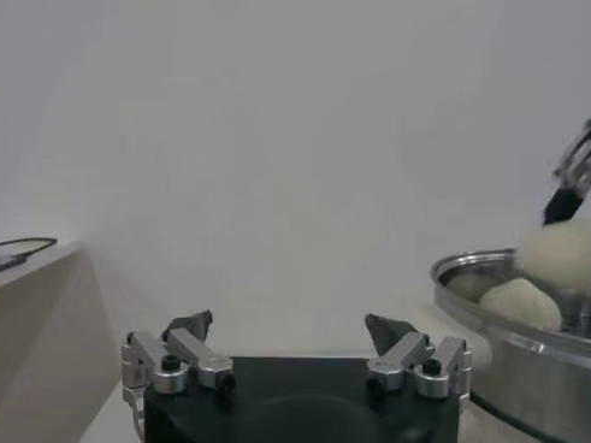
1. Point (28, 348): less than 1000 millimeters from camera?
yes
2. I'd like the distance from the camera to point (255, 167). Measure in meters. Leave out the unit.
0.626
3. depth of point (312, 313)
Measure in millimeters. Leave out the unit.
669
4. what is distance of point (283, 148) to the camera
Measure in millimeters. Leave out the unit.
623
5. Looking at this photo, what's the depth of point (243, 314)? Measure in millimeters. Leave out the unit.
665
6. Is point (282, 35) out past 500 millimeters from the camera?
yes
